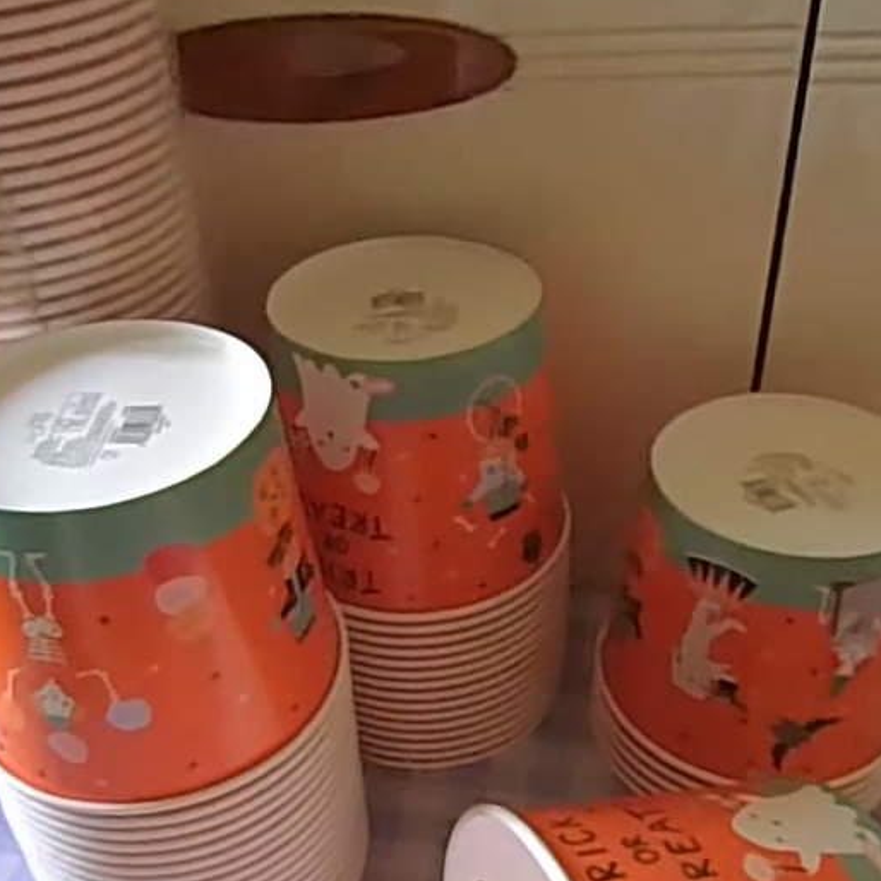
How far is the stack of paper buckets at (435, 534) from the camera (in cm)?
58.4
